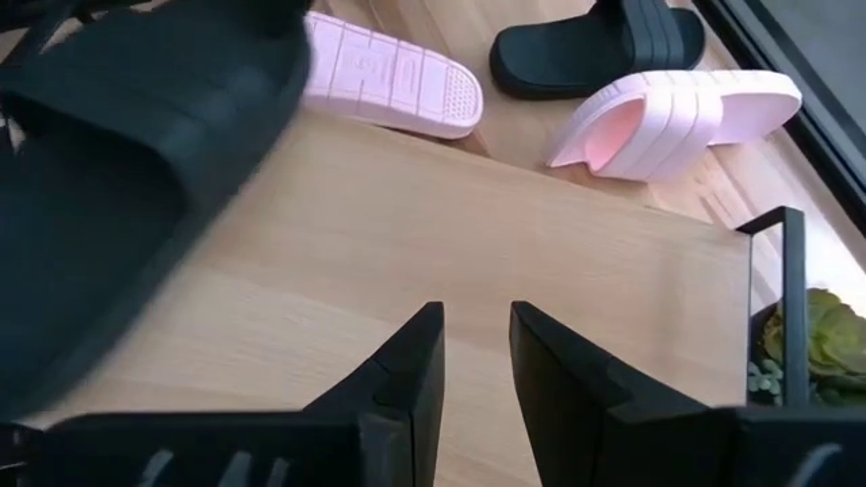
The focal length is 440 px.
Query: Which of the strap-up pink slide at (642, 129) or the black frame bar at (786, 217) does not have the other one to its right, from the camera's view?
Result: the black frame bar
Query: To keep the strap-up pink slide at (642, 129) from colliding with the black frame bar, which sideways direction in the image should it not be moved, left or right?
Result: right
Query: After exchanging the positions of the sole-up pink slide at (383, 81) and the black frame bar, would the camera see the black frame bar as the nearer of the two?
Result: no
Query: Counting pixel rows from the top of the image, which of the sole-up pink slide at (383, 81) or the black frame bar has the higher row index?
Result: the black frame bar
